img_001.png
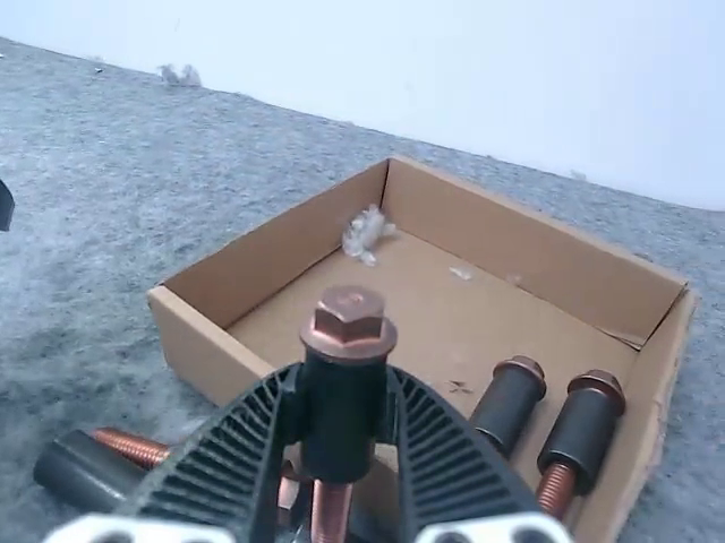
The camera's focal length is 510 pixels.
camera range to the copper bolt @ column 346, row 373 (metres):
0.102
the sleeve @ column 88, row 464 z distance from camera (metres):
0.148
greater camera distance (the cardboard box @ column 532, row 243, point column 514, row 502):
cardboard box @ column 532, row 243
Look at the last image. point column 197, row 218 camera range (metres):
0.283
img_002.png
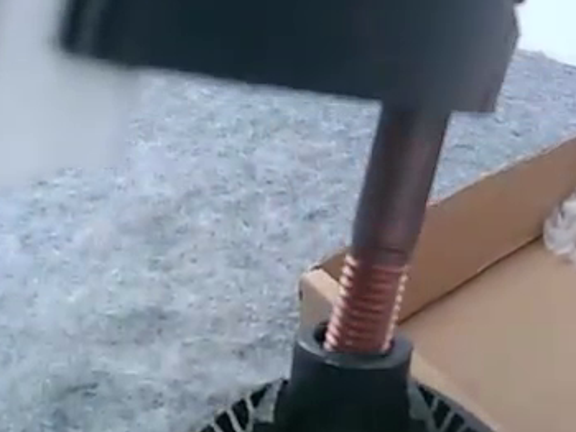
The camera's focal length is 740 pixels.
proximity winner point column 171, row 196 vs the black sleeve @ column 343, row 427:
black sleeve @ column 343, row 427
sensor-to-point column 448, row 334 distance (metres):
0.216
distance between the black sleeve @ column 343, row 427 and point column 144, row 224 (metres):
0.164
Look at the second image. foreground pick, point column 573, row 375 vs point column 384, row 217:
point column 384, row 217
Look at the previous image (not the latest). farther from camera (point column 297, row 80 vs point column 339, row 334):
point column 297, row 80
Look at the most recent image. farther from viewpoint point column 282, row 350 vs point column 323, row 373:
point column 282, row 350
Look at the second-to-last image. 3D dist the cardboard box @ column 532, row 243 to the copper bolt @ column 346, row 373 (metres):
0.172
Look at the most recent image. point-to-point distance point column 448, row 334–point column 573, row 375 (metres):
0.038
